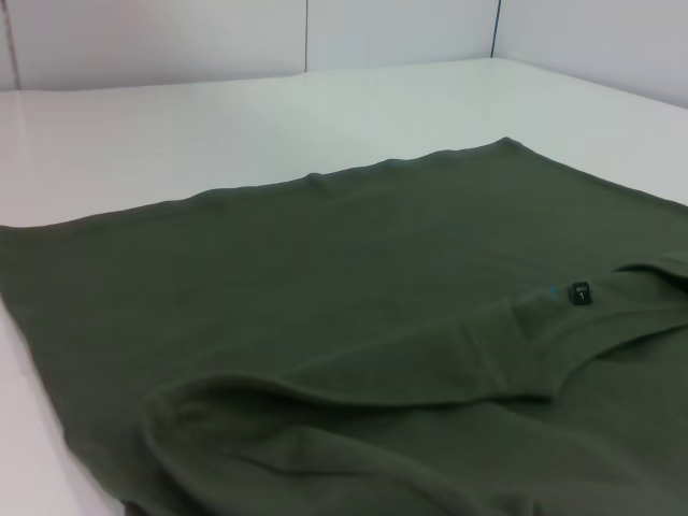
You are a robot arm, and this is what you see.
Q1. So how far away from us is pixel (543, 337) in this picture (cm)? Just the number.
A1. 36.5

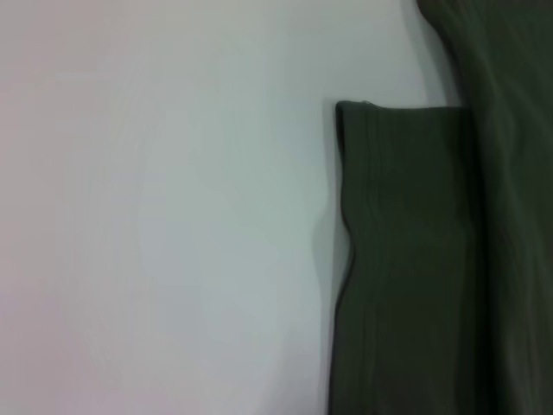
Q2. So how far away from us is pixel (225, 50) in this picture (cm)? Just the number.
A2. 22.8

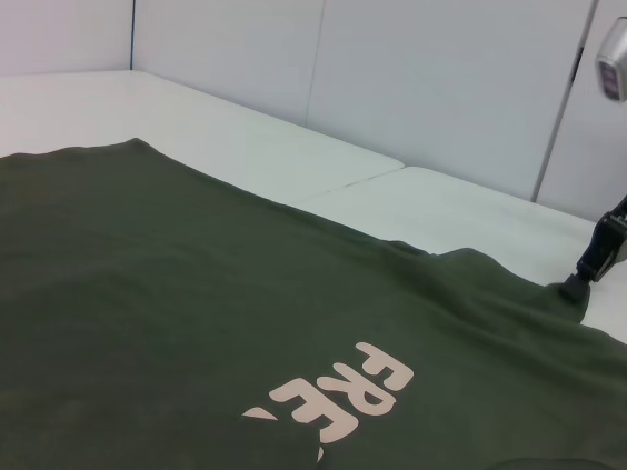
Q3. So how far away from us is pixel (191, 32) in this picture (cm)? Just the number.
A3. 112.4

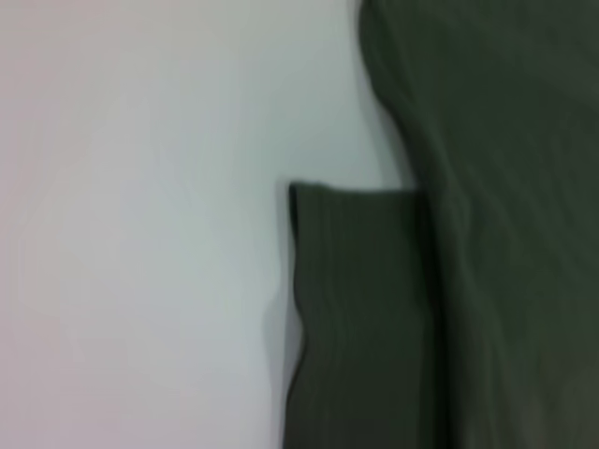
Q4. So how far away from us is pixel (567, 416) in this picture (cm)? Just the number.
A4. 27.9

